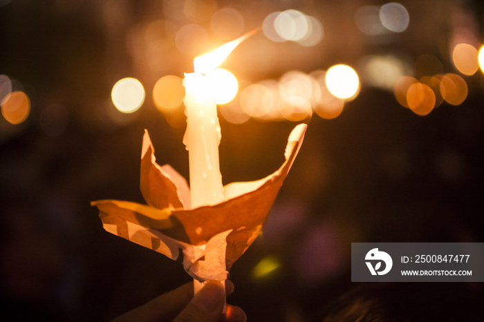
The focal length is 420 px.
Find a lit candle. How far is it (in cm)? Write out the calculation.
Position in the image: (204, 132)
Endpoints: (196, 291), (208, 53)
Span in the image = √((208 - 196)² + (291 - 53)²) = 238 px
True span ≈ 13.9 cm
Distance = focal length × true span / span in the image = 420 × 13.9 / 238 = 24.5 cm
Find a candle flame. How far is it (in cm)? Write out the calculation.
Position in the image: (218, 54)
Endpoints: (195, 70), (257, 29)
Span in the image = √((257 - 195)² + (70 - 29)²) = 74 px
True span ≈ 4.6 cm
Distance = focal length × true span / span in the image = 420 × 4.6 / 74 = 26.1 cm
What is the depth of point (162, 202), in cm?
26.2
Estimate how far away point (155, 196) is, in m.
0.260
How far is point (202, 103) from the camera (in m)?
0.245
